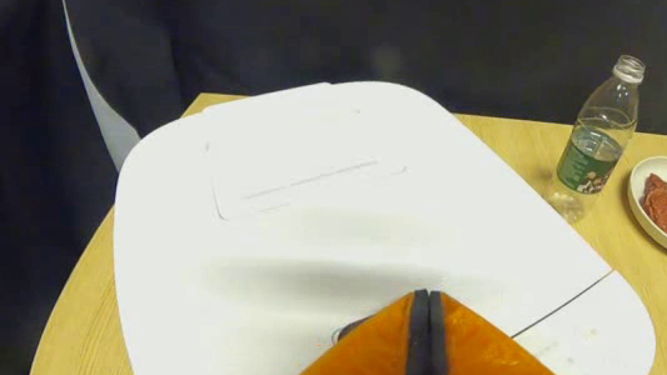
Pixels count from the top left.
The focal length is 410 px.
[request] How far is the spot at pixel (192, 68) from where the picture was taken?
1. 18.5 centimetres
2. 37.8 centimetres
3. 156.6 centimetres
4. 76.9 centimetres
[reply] 4
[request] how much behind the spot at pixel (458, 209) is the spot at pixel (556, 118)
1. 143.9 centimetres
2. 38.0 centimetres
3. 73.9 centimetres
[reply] 2
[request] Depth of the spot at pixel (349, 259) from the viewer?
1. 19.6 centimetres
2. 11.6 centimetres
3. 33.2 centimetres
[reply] 1
